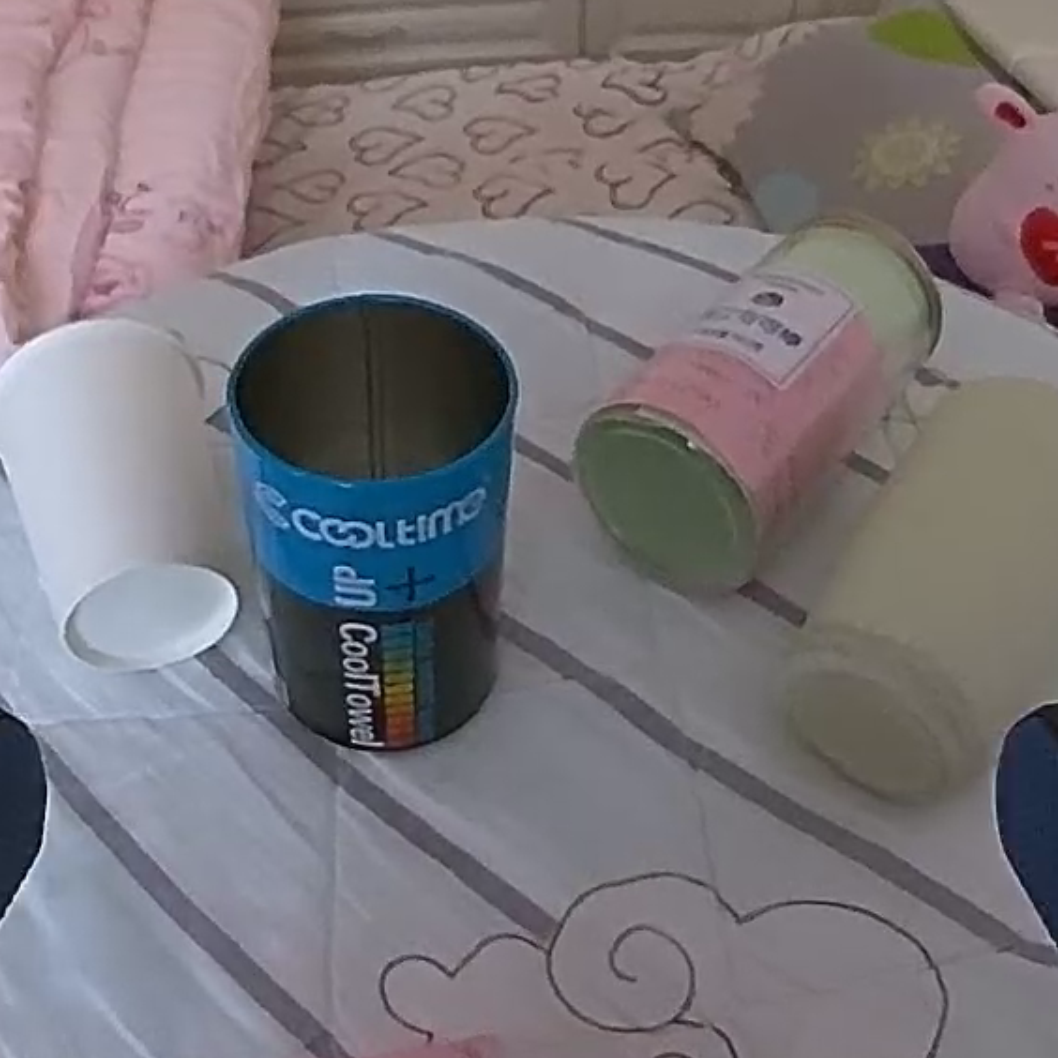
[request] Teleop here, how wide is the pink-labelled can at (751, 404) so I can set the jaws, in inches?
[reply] It's about 2.3 in across.
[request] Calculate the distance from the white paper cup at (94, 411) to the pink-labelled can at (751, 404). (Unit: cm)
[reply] ~18.7 cm
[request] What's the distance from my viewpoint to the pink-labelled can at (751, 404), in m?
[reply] Close to 0.318 m.
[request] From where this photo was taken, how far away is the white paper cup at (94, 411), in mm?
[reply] Depth: 319 mm.
